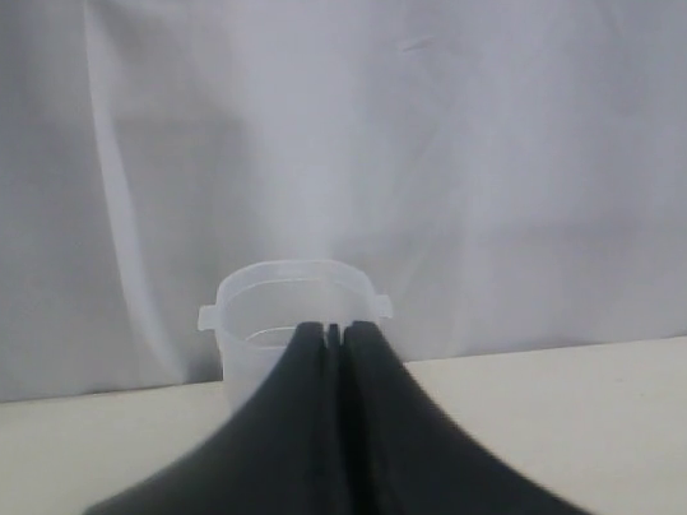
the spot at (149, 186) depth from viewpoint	41 cm.
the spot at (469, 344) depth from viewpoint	54 cm.
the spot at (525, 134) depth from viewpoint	45 cm.
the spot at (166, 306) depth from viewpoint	47 cm.
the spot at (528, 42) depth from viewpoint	42 cm.
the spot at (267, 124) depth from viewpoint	41 cm.
